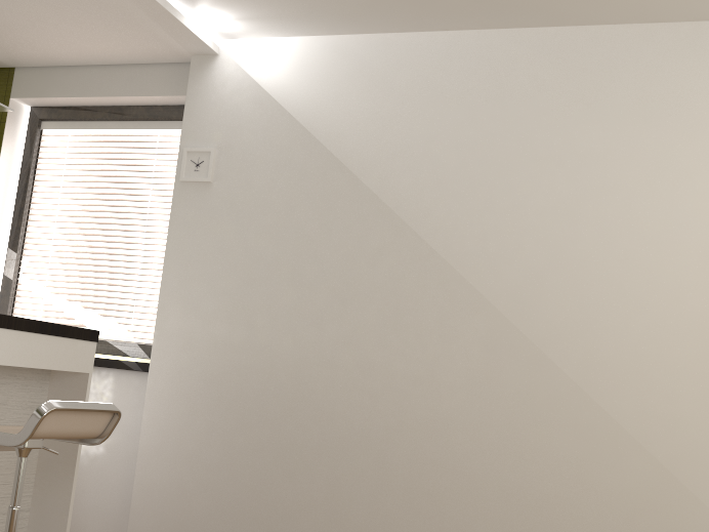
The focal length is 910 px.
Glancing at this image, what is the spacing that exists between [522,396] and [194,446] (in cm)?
160

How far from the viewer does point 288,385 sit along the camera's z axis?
4357 millimetres

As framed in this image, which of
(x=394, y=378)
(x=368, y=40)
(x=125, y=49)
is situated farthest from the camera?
(x=125, y=49)

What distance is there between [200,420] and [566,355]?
5.82ft

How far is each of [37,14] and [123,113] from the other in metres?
0.89

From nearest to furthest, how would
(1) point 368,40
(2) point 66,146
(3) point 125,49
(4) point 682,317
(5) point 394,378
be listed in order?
(4) point 682,317
(5) point 394,378
(1) point 368,40
(3) point 125,49
(2) point 66,146

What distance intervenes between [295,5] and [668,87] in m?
1.73

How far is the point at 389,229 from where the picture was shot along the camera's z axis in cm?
433

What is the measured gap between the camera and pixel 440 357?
416 cm

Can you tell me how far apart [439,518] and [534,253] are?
4.07 feet

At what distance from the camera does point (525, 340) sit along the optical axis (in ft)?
13.3

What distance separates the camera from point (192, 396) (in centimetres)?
450

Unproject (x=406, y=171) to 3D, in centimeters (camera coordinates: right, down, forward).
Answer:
(25, -45, 435)

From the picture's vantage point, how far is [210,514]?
4372 millimetres

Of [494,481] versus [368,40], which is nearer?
[494,481]

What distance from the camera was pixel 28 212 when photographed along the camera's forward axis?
5348mm

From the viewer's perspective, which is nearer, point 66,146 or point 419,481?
point 419,481

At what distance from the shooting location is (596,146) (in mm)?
4107

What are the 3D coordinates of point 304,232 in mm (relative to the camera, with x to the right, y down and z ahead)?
(-245, -167, 4459)

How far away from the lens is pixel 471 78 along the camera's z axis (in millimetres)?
4331

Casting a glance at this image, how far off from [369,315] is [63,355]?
140cm

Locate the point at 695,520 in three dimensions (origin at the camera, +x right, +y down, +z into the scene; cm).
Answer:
(136, 101, 376)

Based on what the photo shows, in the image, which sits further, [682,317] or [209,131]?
[209,131]
